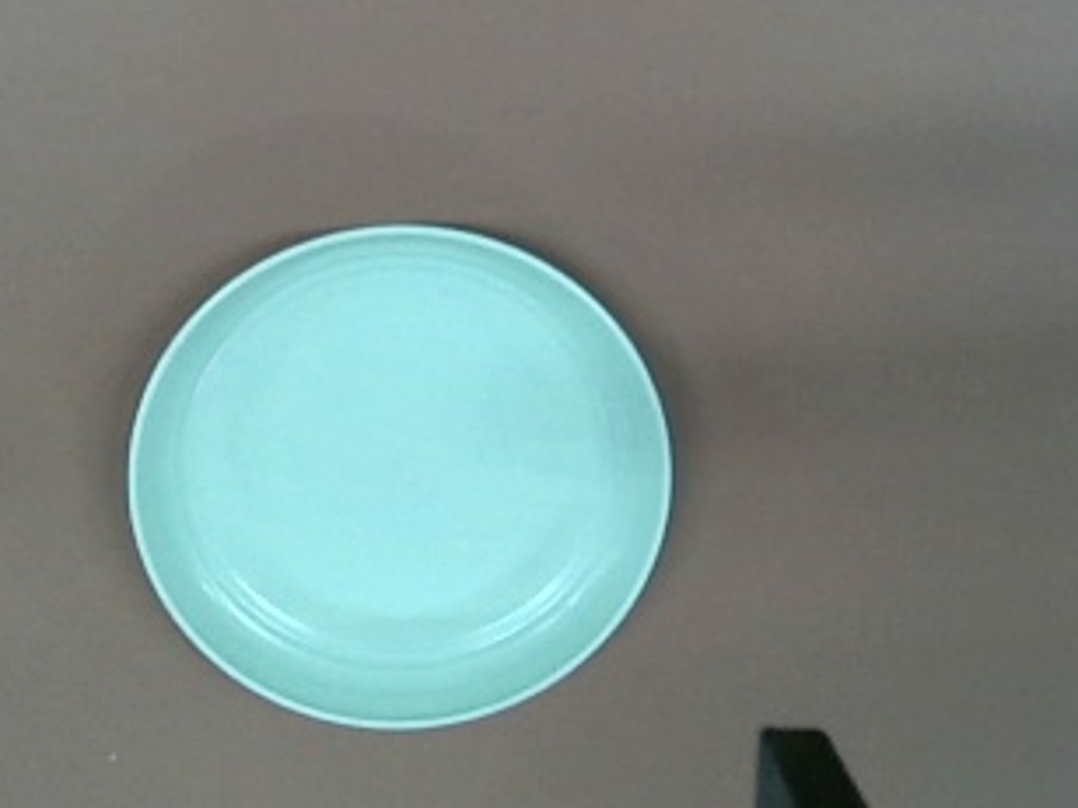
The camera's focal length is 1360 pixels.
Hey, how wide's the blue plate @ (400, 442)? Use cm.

19.7 cm

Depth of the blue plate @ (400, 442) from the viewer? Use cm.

51.3 cm

